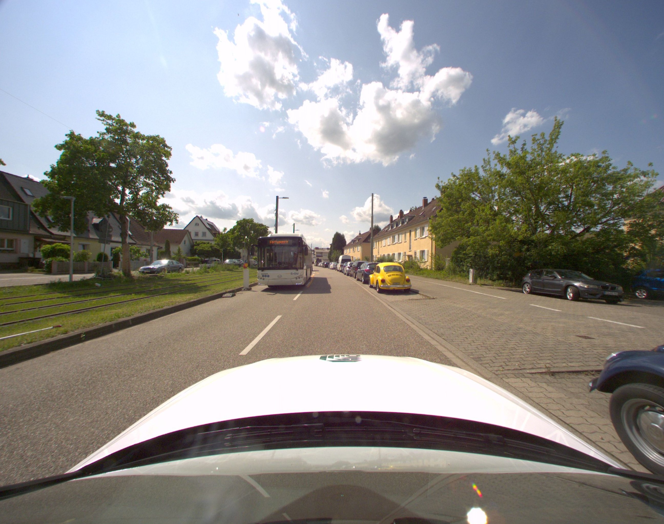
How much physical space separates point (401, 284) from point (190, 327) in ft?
27.8

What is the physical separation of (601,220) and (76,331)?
891 inches

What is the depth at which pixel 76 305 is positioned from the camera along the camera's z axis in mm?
8607

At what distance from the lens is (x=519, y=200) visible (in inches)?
707

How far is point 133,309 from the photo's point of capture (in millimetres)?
7617

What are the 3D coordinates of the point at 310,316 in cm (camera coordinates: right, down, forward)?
(-74, 157, 708)

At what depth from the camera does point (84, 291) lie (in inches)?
475

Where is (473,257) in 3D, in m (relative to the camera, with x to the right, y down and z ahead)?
(10.66, -0.28, 19.33)

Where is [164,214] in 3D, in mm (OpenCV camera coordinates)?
(-14974, -3919, 21600)

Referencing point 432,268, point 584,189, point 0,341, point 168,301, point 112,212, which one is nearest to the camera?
point 0,341

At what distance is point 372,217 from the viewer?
33438mm

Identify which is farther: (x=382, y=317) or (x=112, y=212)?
(x=112, y=212)

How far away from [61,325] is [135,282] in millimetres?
13312

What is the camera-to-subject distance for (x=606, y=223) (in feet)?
53.8

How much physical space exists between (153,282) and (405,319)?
58.9 feet

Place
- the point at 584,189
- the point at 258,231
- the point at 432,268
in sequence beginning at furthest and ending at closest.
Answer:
1. the point at 258,231
2. the point at 432,268
3. the point at 584,189

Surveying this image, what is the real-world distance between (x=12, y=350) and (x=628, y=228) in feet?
79.4

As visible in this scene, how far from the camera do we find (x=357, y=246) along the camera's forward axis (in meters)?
68.3

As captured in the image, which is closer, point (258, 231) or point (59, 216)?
point (59, 216)

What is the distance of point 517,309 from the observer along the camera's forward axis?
7479 mm

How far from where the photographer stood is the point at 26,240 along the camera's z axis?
77.2 feet

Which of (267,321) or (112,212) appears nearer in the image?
(267,321)

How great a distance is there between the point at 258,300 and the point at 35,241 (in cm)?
3001
